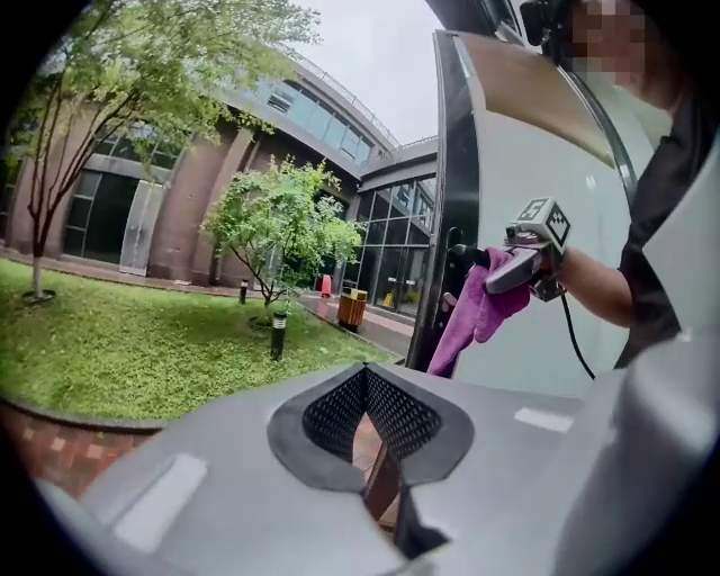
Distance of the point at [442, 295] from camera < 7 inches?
No.
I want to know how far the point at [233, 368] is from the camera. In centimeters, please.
129.4 centimeters.
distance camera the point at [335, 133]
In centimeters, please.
564.2 centimeters.
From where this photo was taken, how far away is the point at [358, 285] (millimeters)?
6490 millimeters.
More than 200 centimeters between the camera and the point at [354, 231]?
Yes.
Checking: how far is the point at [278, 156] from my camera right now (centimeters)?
484.1 centimeters.
